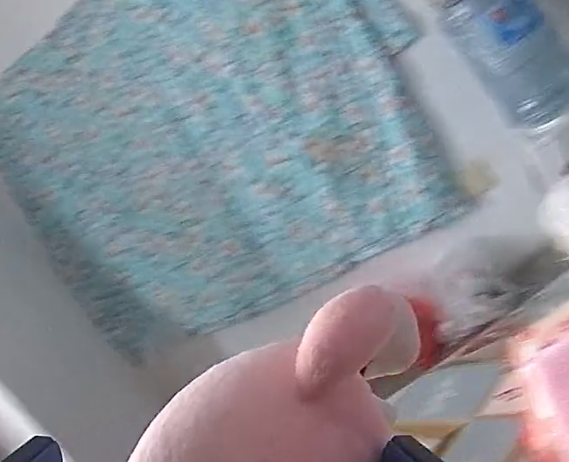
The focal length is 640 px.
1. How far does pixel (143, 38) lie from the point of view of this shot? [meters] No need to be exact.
1.9 m.
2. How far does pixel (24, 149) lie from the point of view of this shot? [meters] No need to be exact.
2.1 m.
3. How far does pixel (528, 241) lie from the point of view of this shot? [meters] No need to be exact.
1.8 m.
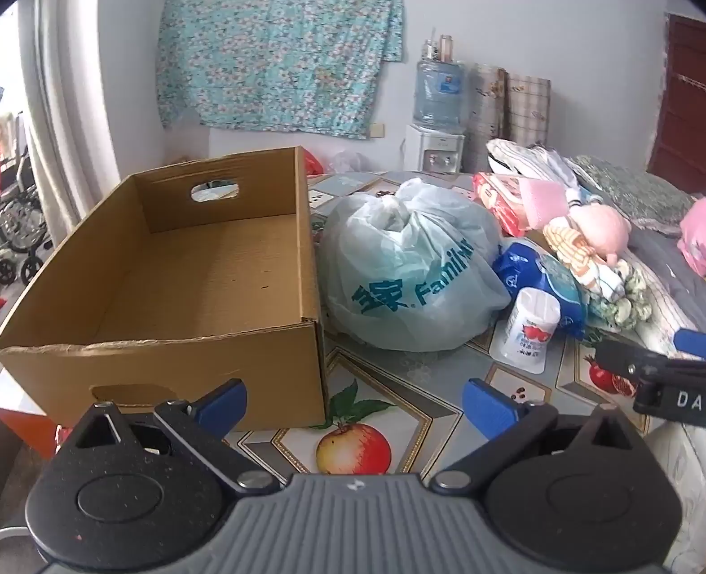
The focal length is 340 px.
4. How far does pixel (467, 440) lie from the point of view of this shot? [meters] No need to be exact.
0.3 m.
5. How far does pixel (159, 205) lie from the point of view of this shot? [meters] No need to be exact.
0.5 m.
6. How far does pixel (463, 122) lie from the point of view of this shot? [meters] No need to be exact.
1.6 m.
